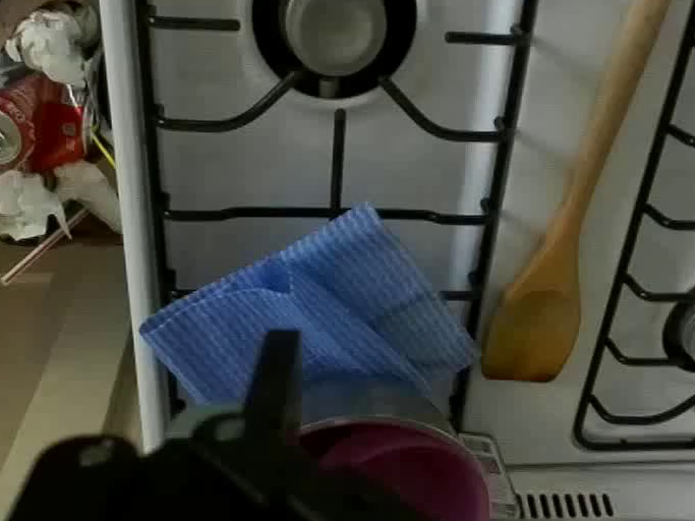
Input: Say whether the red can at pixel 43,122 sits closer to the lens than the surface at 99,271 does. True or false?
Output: True.
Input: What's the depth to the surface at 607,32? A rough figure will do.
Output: 46 centimetres.
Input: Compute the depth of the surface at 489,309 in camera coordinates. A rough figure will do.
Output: 55 centimetres.
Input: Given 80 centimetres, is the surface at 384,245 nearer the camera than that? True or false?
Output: True.
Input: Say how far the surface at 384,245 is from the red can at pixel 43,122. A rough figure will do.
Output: 38 centimetres.
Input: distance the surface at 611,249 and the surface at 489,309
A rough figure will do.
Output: 10 centimetres.
